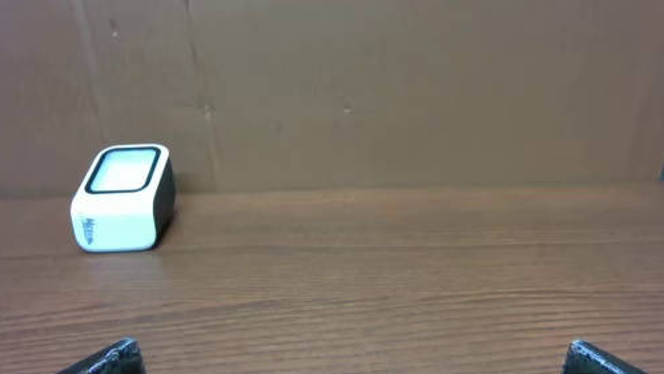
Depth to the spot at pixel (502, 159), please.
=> 24.5 in
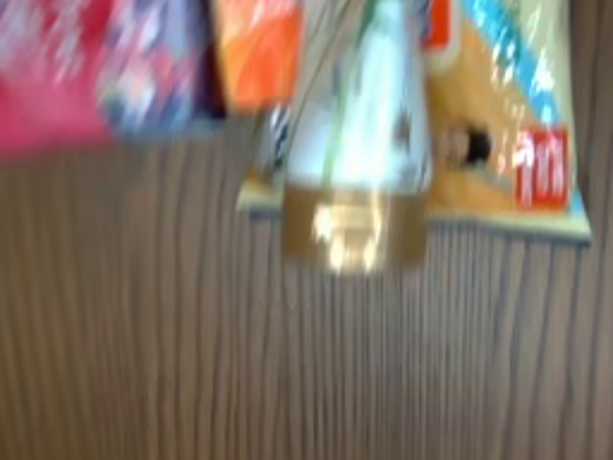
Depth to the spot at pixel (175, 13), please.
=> 10.8 in
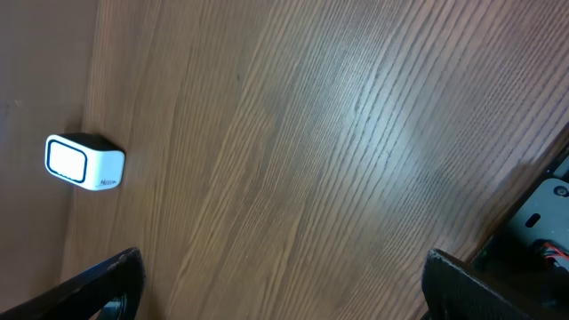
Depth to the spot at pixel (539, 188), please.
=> 10.8 in
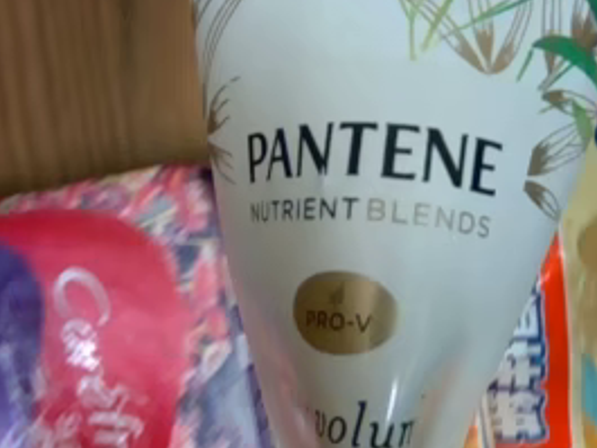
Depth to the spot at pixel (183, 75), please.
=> 11.1 in
